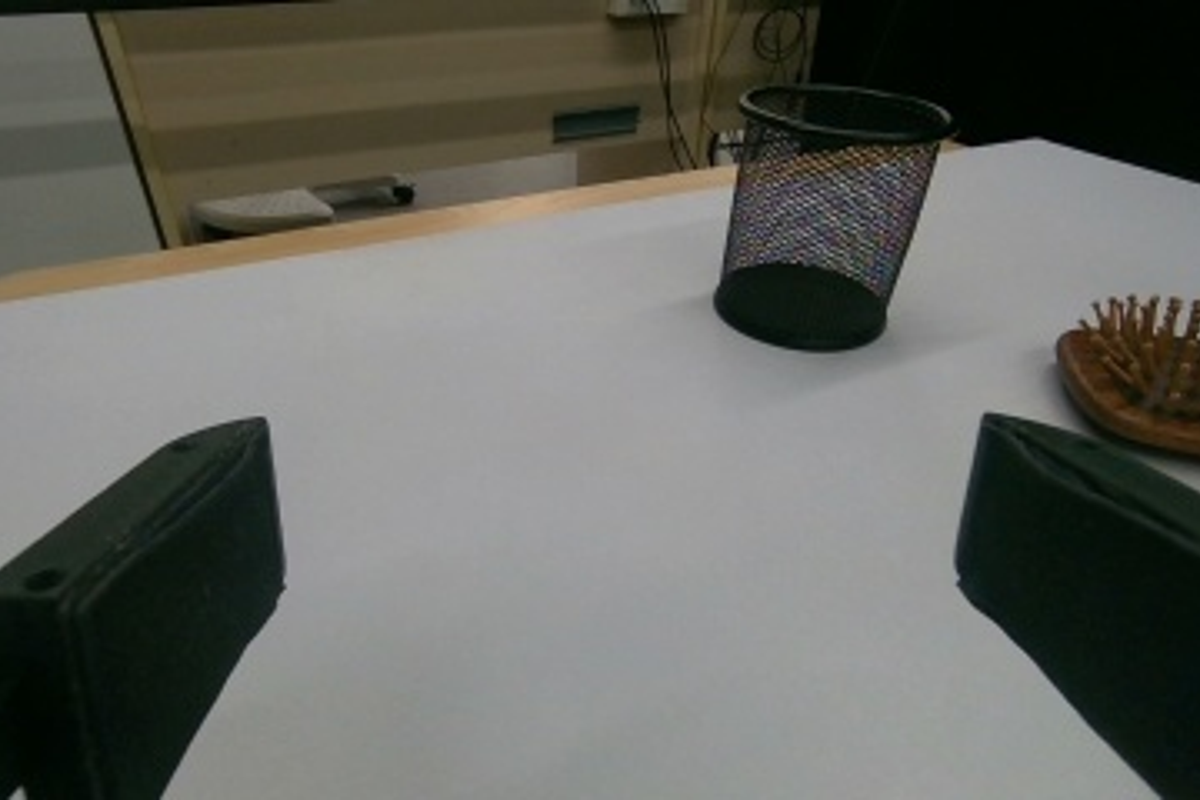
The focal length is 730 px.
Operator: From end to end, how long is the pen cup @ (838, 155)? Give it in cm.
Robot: Along its longest axis, the pen cup @ (838, 155) measures 12.6 cm.
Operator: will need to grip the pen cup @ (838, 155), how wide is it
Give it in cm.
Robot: In reality, the pen cup @ (838, 155) is 7.6 cm wide.
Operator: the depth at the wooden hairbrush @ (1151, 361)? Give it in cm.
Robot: From the lens, the wooden hairbrush @ (1151, 361) is about 27.1 cm away.
